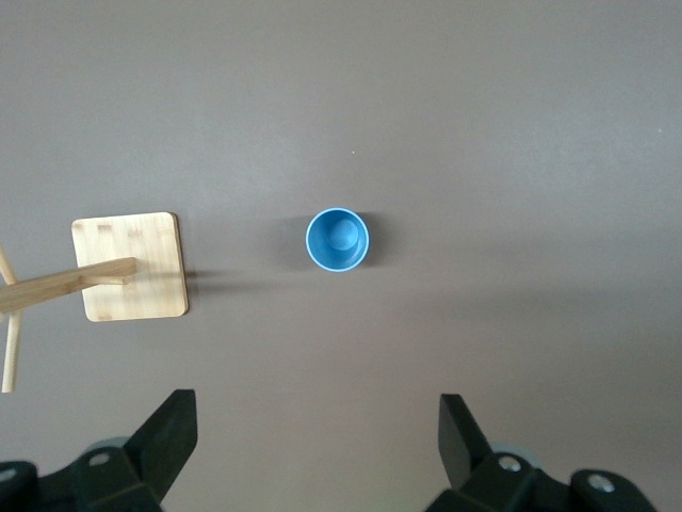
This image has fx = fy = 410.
### So how far away from us is the surface at (415,412) in this picture, in m? Tell me briefly.
The range from the camera to the surface at (415,412) is 0.645 m.

### Give me the direct distance from the cup near (338,240) to the surface at (373,381). Report lengths in m. Tell me briefly.
Measured point to point, the cup near (338,240) and the surface at (373,381) are 0.226 m apart.

### What's the camera's distance to the cup near (338,240), in m? Tell me briefly.
Looking through the camera, the cup near (338,240) is about 0.610 m away.

### From the surface at (415,412), how far is the surface at (146,109), in m? Tell me briefly.
The 3D distance between the surface at (415,412) and the surface at (146,109) comes to 0.611 m.

### What's the z-distance of the surface at (340,153) from the camera, in m? Tell me briefly.
The camera is separated from the surface at (340,153) by 0.598 m.

### What's the range from the camera to the surface at (146,109), in m? Tell me briefly.
From the viewpoint of this photo, the surface at (146,109) is 0.601 m away.

